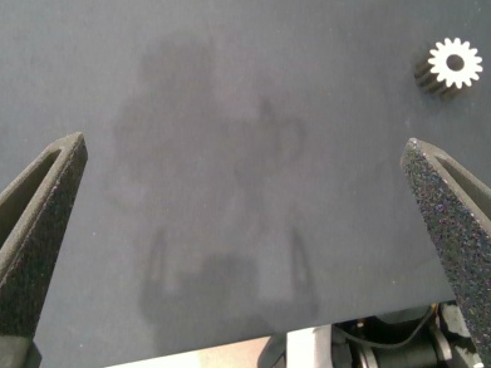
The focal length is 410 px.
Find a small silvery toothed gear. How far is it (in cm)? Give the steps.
Pixel: (446, 73)
Edge pixels: (428, 90), (471, 48)
Size in the image = √((471 − 428)² + (90 − 48)²) = 60 px
Physical size ≈ 4.6 cm
Depth = focal length × physical size / size in the image = 410 × 4.6 / 60 = 31.4 cm
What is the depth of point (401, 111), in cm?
33.9
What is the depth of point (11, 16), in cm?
36.0
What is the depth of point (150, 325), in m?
0.31
